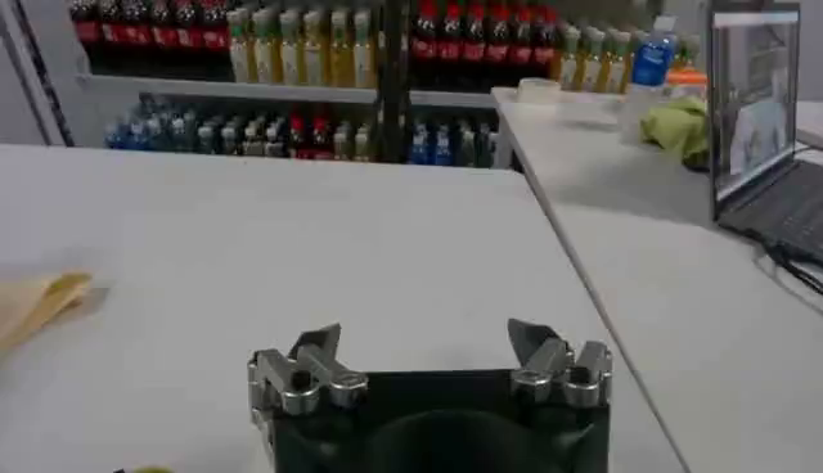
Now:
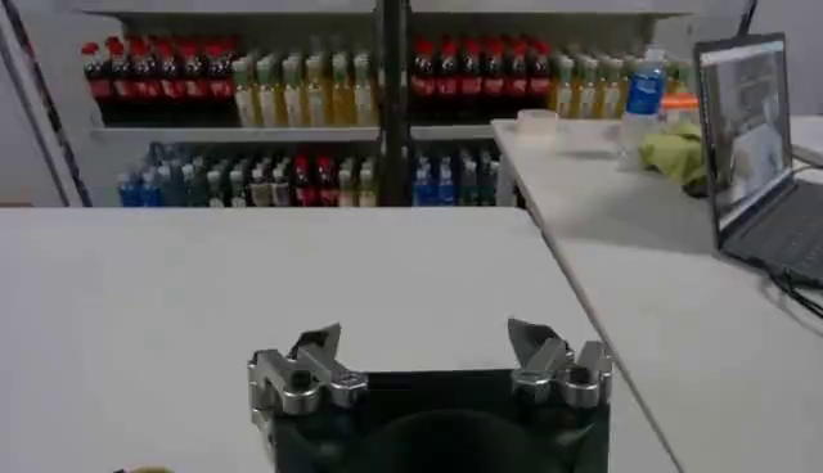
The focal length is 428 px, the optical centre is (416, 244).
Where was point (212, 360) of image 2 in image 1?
[194, 300]
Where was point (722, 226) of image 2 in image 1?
[719, 199]
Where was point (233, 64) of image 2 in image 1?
[228, 15]
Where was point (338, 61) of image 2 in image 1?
[338, 17]
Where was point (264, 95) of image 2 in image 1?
[259, 50]
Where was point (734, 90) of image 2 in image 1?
[745, 58]
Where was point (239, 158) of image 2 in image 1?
[232, 115]
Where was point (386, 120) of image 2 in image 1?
[385, 84]
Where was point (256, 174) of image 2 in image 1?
[249, 132]
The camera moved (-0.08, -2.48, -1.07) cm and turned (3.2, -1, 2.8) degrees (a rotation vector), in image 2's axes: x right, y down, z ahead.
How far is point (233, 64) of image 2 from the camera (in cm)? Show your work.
Same point in image 1: (228, 15)
Lens distortion: small
Without the rotation = (228, 15) rotated by (-3.2, 1, -2.8) degrees = (232, 55)
Parallax in y = 55 - 64 = -9 px, too small to triangulate
Estimated depth ≈ 124.9 cm
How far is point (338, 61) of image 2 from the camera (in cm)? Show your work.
Same point in image 1: (338, 17)
Lens distortion: small
Without the rotation = (338, 17) rotated by (-3.2, 1, -2.8) degrees = (338, 51)
Parallax in y = 51 - 61 = -10 px
Pixels from centre = 51 - 244 = -193 px
Depth = (focal length * move down - pixels from centre * move ahead) / parallax = (428 * (-2.48) - (-193) * (-1.07)) / (-10) = (-1061.44 - 206.51) / (-10) = -1267.95 / (-10) = 126.8 cm
